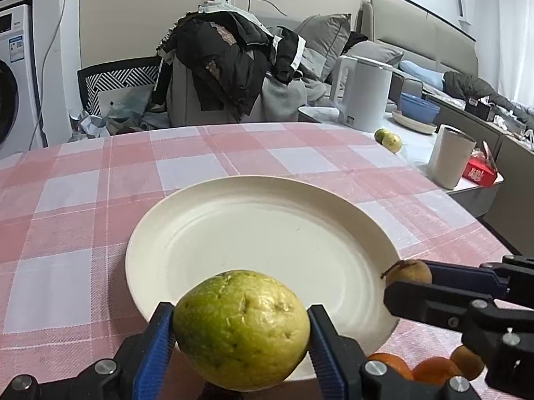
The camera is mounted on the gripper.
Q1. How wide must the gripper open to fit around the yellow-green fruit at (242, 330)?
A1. ~1.8 in

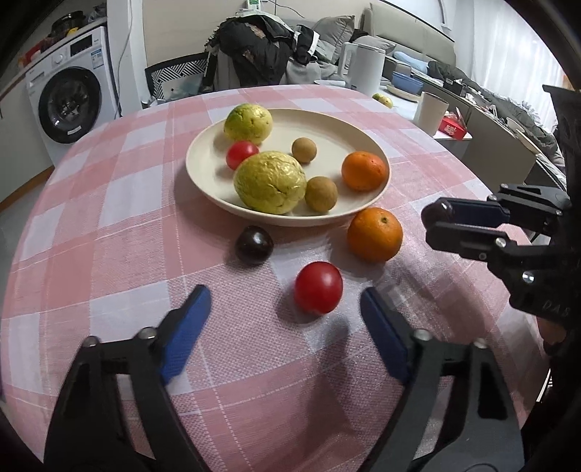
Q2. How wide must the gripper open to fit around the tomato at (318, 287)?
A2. ~1.1 in

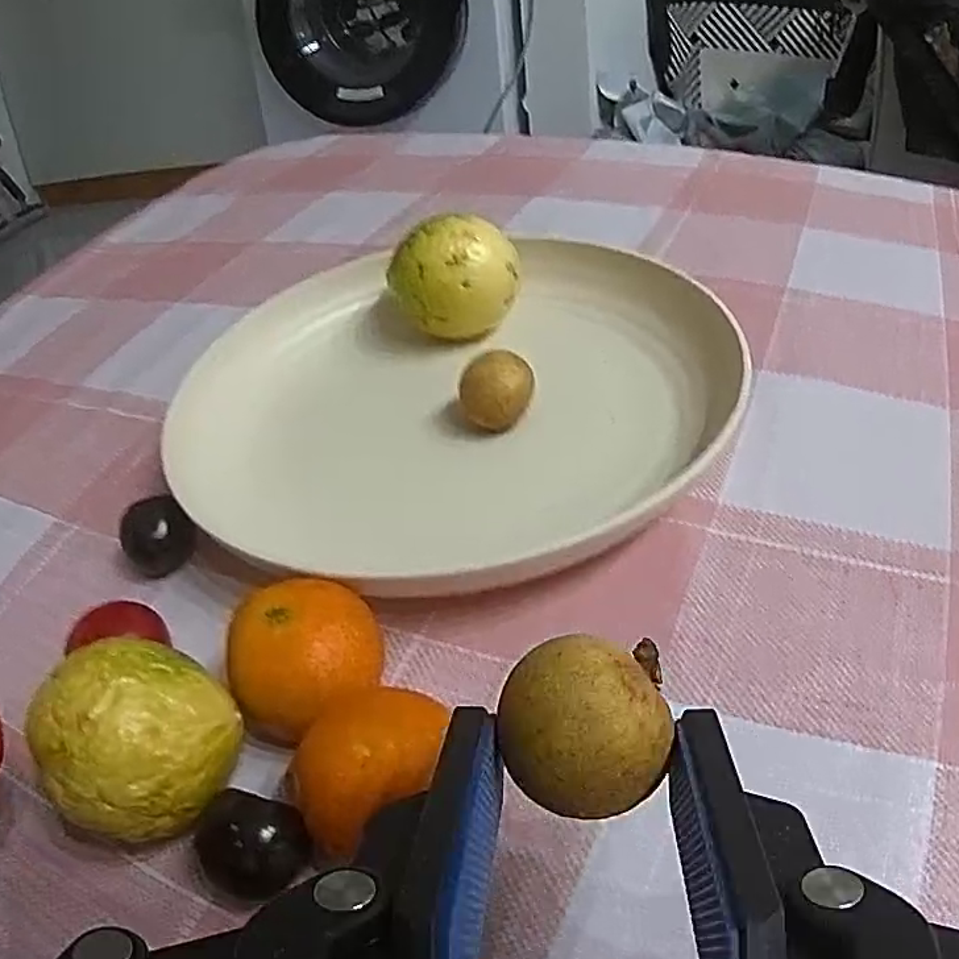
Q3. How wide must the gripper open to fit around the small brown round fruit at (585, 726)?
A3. ~1.0 in

